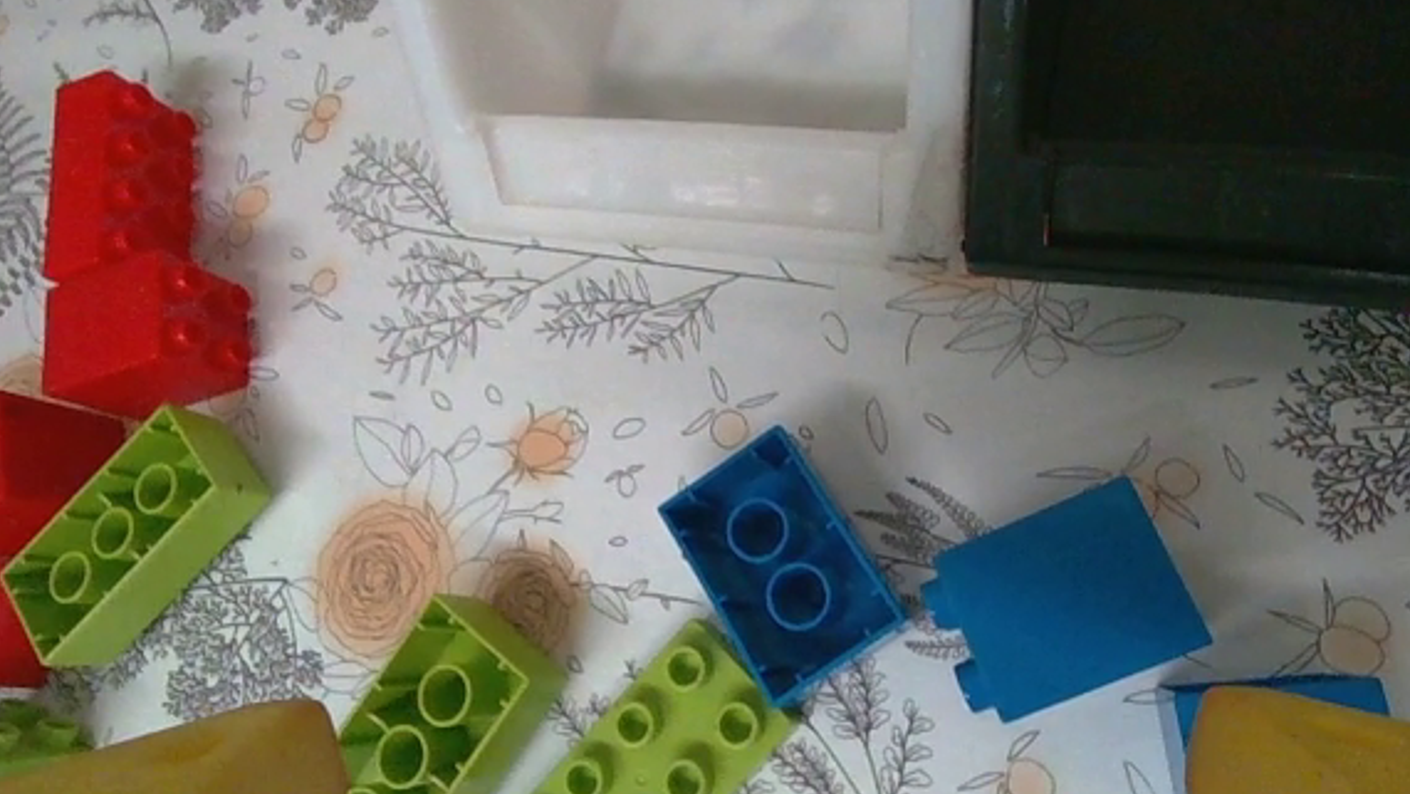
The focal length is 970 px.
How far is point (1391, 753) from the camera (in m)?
0.07
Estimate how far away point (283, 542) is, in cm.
25.6
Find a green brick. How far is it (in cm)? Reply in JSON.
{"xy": [656, 770], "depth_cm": 20.3}
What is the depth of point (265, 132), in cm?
29.9
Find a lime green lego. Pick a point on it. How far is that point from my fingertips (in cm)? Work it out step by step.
Where the fingertips would meet: pixel (766, 743), depth ≈ 9.3 cm
Lime green lego: pixel (179, 488), depth ≈ 24.5 cm
Ahead = object depth - fingertip depth = 24.5 - 9.3 = 15.2 cm
Right of the fingertips ≈ -14.8 cm
Down from the fingertips ≈ -0.7 cm
Total distance = sqrt(ahead^2 + right^2 + down^2) = sqrt(15.2^2 + (-14.8)^2 + (-0.7)^2) = 21.2 cm
